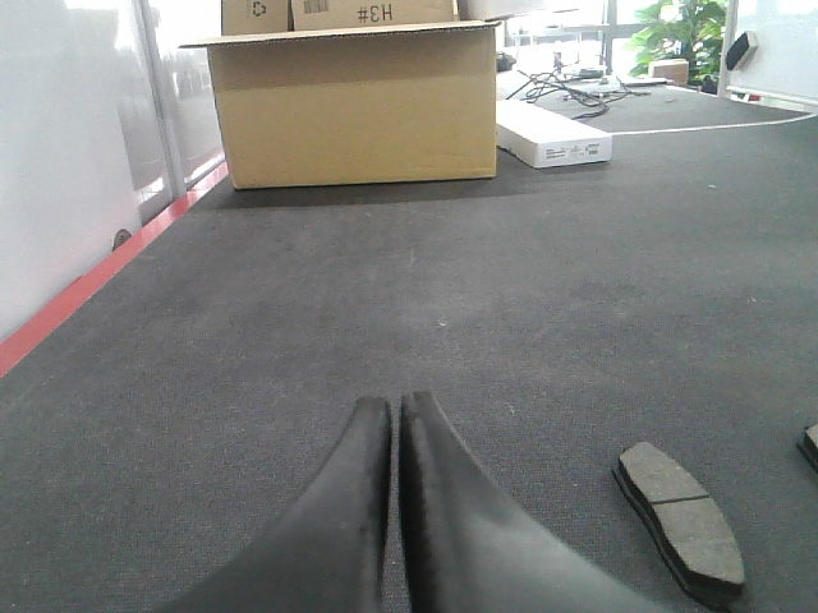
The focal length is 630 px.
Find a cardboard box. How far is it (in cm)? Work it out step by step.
Pixel: (362, 105)
Edge pixels: (218, 112), (495, 98)
Apparent span = sqrt((495 - 218)^2 + (112 - 98)^2) = 277 px
Physical span: about 45.5 cm
Distance = focal length * physical span / apparent span = 630 * 45.5 / 277 = 103.5 cm
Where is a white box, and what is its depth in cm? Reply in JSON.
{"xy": [546, 139], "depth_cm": 110.8}
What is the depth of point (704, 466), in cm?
37.5
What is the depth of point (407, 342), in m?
0.540
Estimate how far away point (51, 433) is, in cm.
45.0
